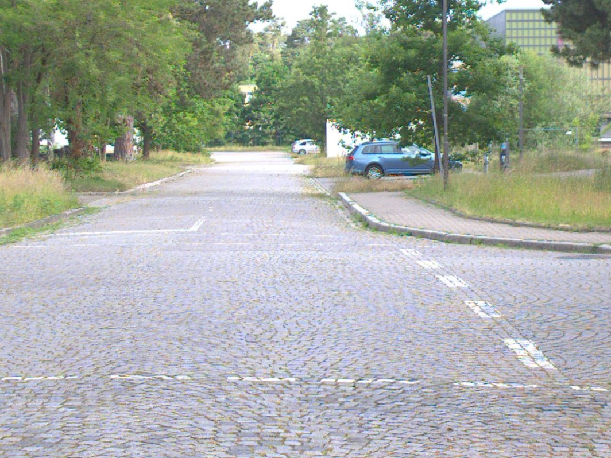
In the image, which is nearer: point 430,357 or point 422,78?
point 430,357

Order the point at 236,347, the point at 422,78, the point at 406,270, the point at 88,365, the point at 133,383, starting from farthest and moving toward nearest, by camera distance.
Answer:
the point at 422,78 → the point at 406,270 → the point at 236,347 → the point at 88,365 → the point at 133,383

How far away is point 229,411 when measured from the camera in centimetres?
1088

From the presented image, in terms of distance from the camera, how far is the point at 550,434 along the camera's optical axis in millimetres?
10409

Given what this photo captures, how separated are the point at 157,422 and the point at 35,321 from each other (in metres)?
5.59

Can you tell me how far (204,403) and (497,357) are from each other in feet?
10.2

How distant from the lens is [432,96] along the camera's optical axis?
52275mm

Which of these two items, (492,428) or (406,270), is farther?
(406,270)

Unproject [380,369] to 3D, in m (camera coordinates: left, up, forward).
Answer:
(-0.49, -0.90, 12.78)

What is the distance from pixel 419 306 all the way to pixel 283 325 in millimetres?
2239

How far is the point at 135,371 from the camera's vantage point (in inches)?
492

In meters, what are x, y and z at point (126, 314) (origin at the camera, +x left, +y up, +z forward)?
(1.49, -0.70, 16.35)

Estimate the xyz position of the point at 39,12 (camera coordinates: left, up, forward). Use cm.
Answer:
(777, 626, 5719)

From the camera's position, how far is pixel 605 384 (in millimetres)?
12494

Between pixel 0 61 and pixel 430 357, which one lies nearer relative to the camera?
pixel 430 357

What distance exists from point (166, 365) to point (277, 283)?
7.02 meters

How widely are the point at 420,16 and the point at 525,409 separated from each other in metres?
43.2

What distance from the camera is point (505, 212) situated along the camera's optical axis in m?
33.8

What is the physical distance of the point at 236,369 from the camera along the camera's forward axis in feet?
41.5

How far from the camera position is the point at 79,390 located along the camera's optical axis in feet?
38.3

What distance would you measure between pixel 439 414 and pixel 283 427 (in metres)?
1.10

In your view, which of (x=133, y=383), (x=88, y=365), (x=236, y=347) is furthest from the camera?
(x=236, y=347)

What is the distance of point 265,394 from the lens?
37.9 feet
